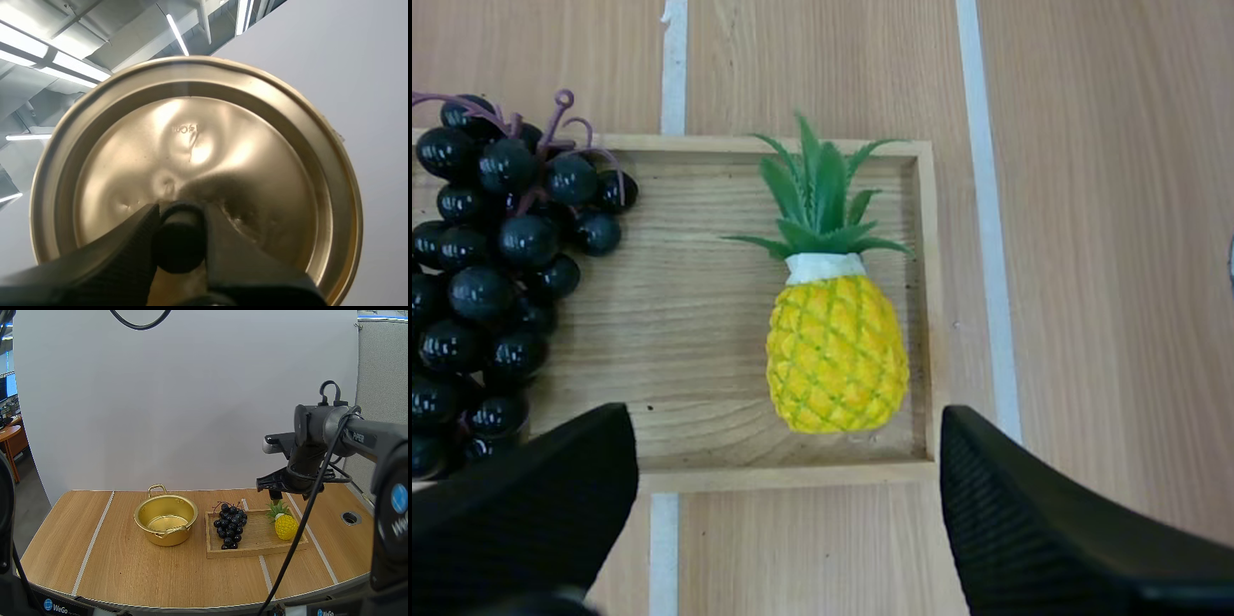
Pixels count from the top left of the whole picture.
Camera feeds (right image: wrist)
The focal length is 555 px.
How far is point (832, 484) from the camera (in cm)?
23.7
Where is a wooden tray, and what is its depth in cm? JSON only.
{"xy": [698, 315], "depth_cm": 26.0}
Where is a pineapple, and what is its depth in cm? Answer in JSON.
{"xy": [832, 346], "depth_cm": 20.6}
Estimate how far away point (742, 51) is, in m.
0.298
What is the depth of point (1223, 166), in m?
0.315
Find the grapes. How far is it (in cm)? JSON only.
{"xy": [490, 276], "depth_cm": 20.6}
